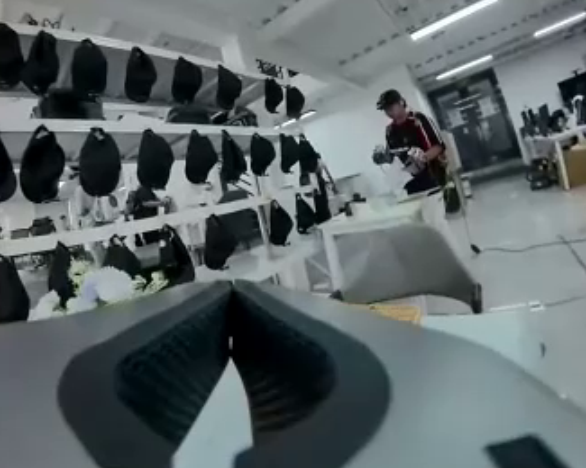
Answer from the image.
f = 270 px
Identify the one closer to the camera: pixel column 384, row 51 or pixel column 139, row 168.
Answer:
Pixel column 139, row 168.
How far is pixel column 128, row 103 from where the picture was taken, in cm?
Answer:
Roughly 138.7 cm.
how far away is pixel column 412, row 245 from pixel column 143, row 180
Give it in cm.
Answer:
Roughly 108.3 cm.
